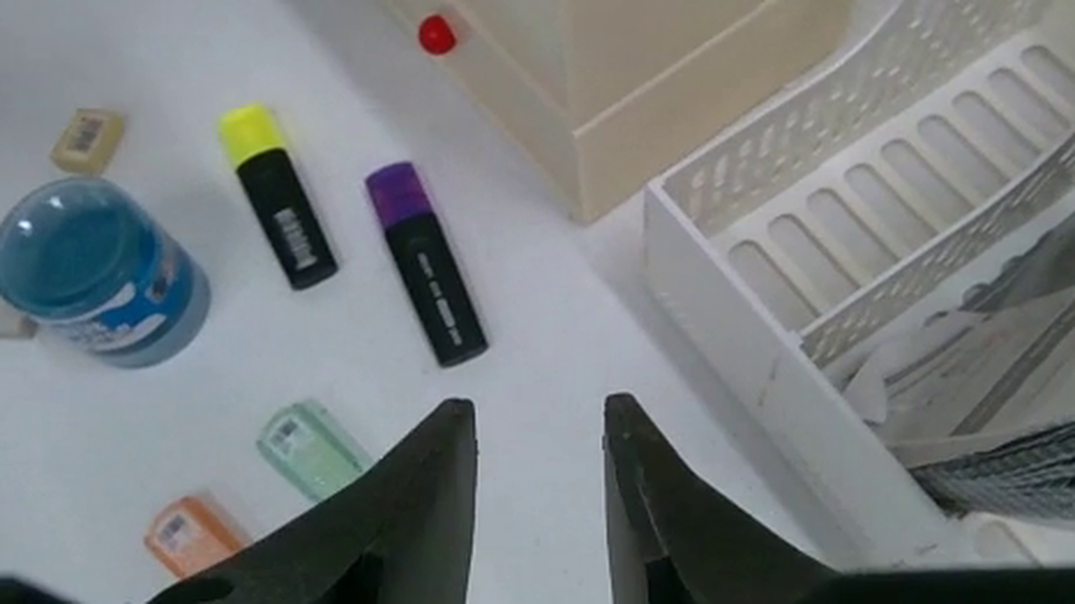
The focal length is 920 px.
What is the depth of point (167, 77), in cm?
49.4
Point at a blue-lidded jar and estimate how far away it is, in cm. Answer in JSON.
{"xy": [84, 259], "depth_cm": 37.2}
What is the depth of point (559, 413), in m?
0.404
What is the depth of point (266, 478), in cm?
40.0
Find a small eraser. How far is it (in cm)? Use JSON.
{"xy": [93, 132], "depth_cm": 46.7}
